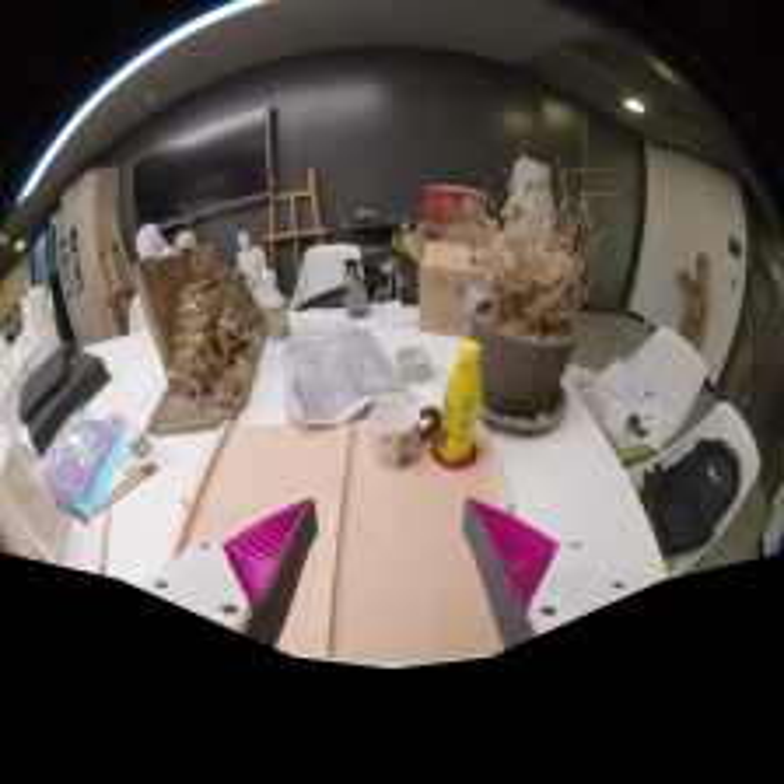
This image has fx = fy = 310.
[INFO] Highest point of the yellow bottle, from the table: 22.6 cm
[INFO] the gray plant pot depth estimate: 53.9 cm
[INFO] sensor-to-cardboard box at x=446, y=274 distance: 80.9 cm
